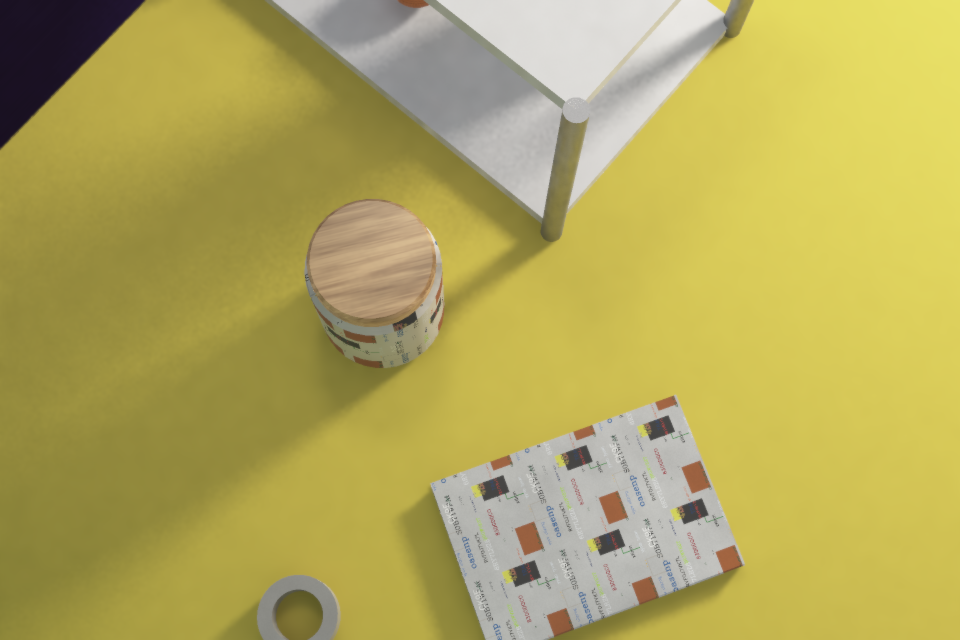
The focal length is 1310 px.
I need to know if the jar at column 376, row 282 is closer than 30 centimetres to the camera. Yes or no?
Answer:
no
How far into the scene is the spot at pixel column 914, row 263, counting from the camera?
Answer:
about 89.6 centimetres
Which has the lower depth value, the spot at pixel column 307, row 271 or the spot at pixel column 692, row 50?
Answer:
the spot at pixel column 307, row 271
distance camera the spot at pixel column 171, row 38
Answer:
about 93.1 centimetres
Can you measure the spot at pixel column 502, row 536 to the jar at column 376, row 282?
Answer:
about 18.9 centimetres
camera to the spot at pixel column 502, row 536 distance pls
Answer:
about 83.4 centimetres
